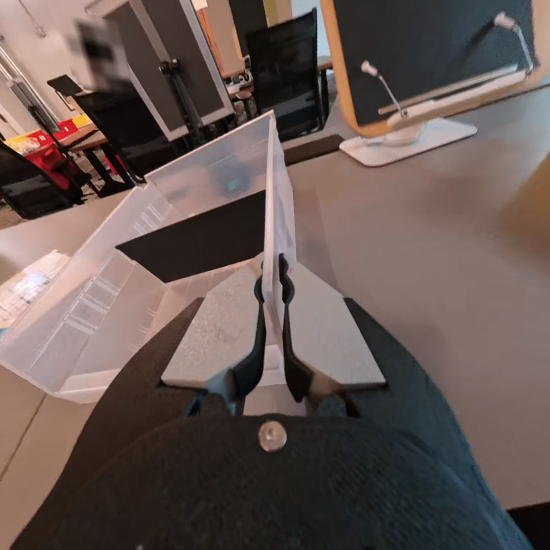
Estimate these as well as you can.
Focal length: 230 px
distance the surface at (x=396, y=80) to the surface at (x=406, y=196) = 0.17 m
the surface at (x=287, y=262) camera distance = 0.12 m
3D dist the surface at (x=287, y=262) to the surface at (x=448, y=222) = 0.29 m
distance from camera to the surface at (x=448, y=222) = 0.30 m
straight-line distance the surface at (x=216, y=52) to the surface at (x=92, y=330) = 4.87 m
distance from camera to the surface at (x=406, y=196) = 0.36 m
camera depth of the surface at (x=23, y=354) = 0.17 m
